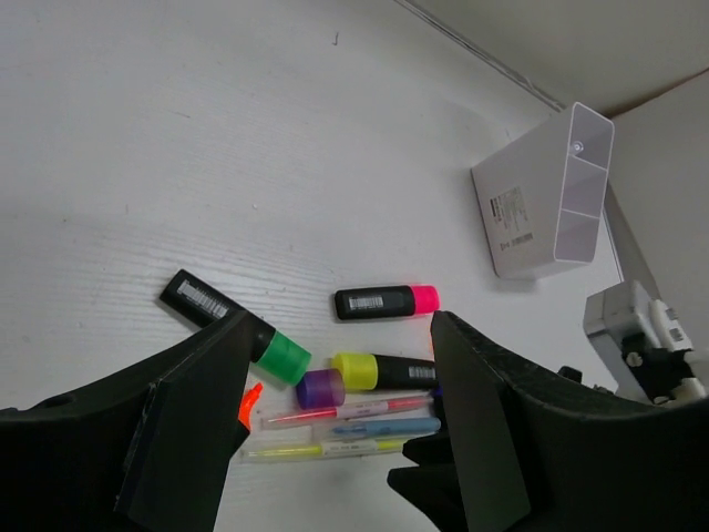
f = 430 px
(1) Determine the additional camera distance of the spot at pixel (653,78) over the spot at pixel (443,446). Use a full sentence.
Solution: From the viewpoint, the spot at pixel (653,78) is farther than the spot at pixel (443,446) by approximately 46.6 cm.
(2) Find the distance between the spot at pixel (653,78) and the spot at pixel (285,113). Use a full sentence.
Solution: The distance from the spot at pixel (653,78) to the spot at pixel (285,113) is 70.1 cm.
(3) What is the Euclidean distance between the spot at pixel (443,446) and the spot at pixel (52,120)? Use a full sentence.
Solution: As the crow flies, the spot at pixel (443,446) to the spot at pixel (52,120) is 30.9 cm.
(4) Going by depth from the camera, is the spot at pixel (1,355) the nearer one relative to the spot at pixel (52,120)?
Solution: yes
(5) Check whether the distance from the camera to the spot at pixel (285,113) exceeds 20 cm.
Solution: yes
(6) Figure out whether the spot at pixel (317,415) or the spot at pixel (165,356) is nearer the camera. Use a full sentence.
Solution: When the spot at pixel (165,356) and the spot at pixel (317,415) are compared by distance to the camera, the closer is the spot at pixel (165,356).
